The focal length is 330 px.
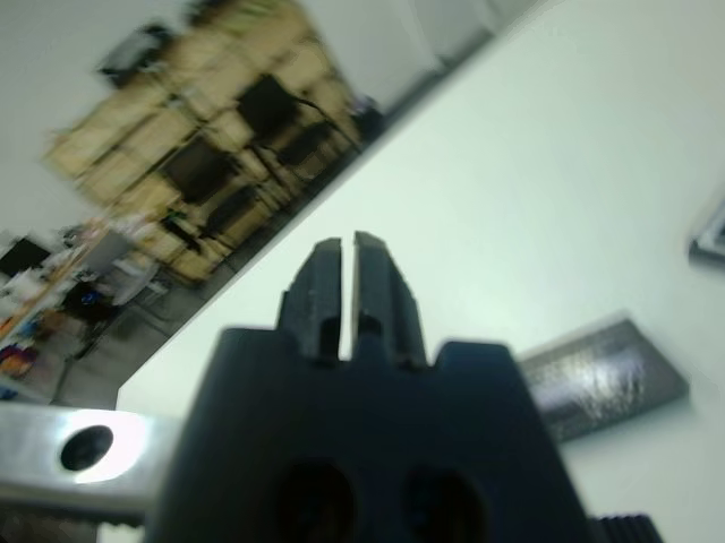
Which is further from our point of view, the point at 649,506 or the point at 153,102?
the point at 153,102

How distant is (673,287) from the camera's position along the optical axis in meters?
0.234

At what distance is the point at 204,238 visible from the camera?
8.203 feet

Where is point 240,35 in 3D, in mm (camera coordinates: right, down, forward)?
(-869, -1975, 2748)

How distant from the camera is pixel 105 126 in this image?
8.246ft

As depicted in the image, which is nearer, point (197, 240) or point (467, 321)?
point (467, 321)

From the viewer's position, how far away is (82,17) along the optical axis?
242.7 centimetres

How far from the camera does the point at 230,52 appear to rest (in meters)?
2.751

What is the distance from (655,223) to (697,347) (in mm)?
121

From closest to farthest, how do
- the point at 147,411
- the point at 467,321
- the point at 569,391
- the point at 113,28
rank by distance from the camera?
the point at 569,391 < the point at 467,321 < the point at 147,411 < the point at 113,28

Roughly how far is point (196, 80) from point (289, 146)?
3.153 feet

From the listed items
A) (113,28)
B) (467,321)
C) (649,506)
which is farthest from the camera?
(113,28)

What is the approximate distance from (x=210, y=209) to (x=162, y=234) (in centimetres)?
42.6

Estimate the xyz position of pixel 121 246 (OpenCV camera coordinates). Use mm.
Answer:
(-1628, -200, 2422)

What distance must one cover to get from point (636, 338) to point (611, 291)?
4.6 centimetres

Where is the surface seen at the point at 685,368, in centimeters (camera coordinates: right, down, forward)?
(21.1, 5.9, 20.0)

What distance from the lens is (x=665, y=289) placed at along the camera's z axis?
0.236m

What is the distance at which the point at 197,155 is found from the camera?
2.423 meters

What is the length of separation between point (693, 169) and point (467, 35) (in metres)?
3.570

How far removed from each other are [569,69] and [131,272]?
9.152ft

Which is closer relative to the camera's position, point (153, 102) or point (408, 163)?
point (408, 163)

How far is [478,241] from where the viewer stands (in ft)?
1.228

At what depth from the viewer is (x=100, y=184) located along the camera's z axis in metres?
2.608
